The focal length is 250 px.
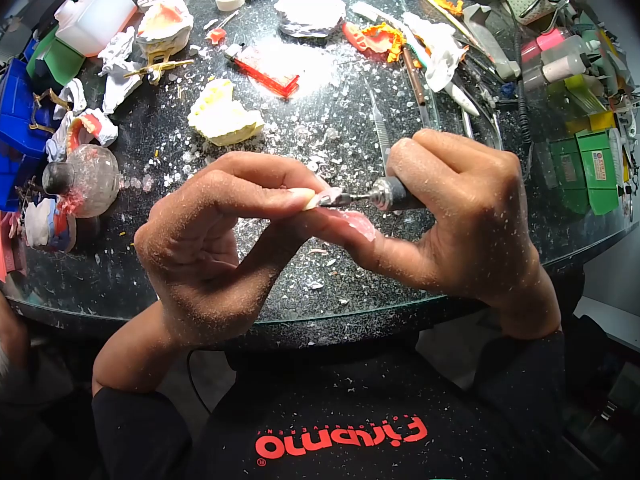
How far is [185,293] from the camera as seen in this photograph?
0.10m

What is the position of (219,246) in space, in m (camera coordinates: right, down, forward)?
(-0.060, 0.004, 0.140)

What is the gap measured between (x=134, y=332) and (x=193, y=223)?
141 millimetres

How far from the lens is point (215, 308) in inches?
4.04

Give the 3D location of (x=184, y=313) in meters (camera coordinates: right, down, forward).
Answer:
(-0.064, 0.035, 0.100)

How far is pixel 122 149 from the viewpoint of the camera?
0.19 meters

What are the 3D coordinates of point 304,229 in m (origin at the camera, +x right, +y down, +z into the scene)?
(-0.007, -0.005, 0.109)

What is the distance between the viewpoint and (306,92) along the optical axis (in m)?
0.20

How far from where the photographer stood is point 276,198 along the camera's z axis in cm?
9.6

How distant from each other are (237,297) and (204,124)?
0.16 metres

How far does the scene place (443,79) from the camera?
186mm

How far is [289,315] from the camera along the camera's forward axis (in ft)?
0.74

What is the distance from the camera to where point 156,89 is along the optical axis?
0.595ft

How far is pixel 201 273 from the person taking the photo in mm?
105
